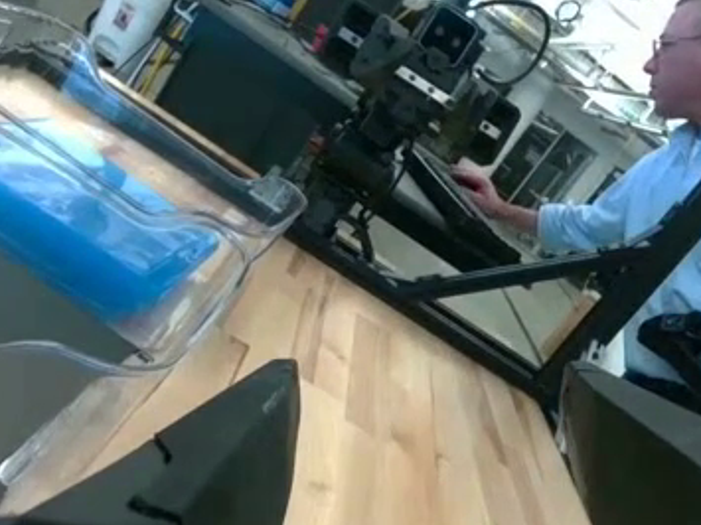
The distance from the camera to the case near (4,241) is 0.31 m.
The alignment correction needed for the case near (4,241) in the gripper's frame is 0.19 m to the left and 0.03 m down.
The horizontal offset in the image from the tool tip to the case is 0.19 m to the left.
